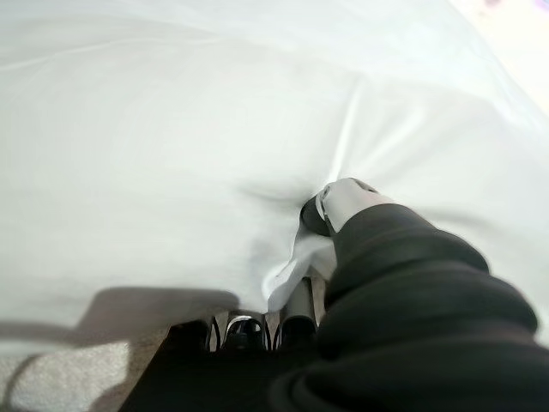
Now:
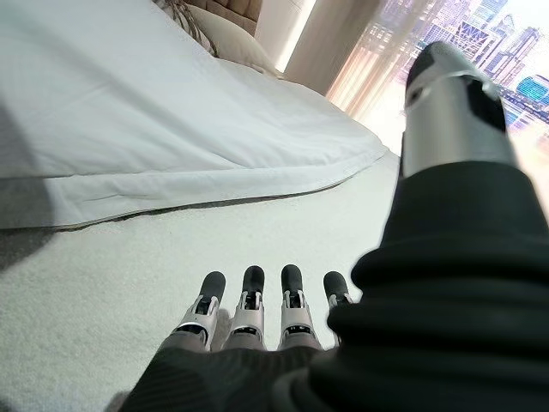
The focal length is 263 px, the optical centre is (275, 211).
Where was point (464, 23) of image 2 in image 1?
out of view
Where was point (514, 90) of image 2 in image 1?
out of view
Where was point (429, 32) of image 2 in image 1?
out of view
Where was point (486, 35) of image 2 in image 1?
out of view
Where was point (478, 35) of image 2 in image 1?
out of view
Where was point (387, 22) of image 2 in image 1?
out of view
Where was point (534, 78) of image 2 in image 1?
out of view
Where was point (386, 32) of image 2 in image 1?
out of view
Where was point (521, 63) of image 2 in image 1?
out of view
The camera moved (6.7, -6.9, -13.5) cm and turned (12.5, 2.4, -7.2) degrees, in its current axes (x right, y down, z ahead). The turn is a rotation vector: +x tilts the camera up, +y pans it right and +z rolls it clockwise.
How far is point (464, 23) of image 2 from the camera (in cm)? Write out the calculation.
In image 1: out of view, so can't triangulate
Estimated depth ≈ 175.6 cm
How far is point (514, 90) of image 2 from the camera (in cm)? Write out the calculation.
In image 1: out of view, so can't triangulate
Estimated depth ≈ 172.6 cm
